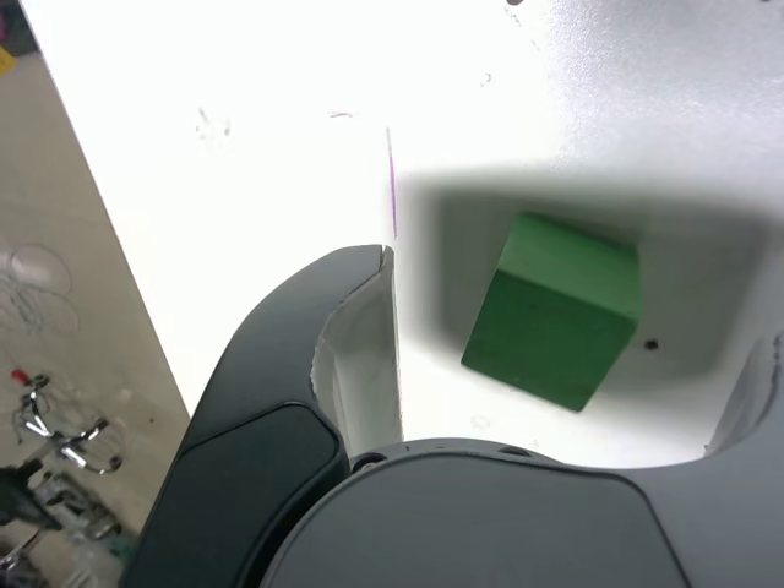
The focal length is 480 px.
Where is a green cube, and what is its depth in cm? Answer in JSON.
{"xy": [561, 309], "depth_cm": 13.2}
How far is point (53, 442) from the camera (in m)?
2.48
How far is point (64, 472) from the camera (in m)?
2.78
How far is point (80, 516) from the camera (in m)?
2.86
